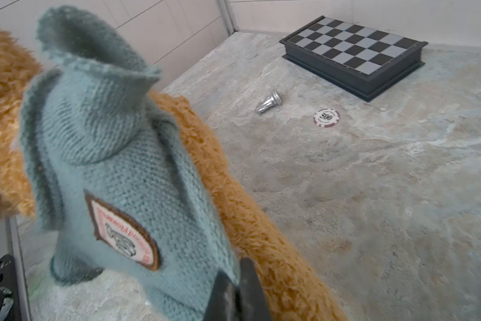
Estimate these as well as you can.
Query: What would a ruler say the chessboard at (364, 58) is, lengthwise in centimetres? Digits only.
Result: 25.2
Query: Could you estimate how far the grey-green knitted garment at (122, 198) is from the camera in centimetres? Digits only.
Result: 9.6
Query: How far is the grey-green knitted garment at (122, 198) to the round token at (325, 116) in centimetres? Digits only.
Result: 39.0
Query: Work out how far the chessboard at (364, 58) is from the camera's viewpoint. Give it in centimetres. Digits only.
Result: 44.5
